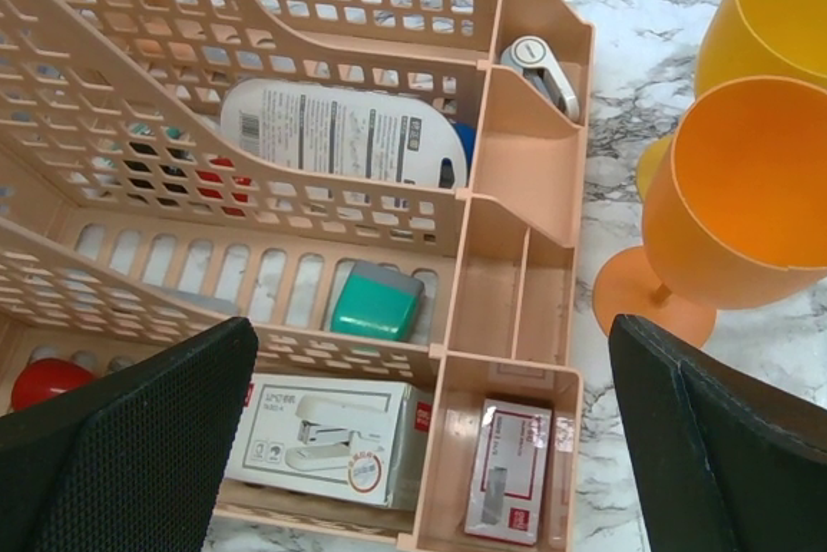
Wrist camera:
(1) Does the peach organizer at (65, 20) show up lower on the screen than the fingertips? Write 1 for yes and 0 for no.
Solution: 0
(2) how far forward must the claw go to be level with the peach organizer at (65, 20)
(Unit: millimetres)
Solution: 129 mm
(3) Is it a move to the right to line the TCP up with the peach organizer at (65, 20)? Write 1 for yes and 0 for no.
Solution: 0
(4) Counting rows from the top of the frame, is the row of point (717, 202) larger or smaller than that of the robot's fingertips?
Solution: smaller
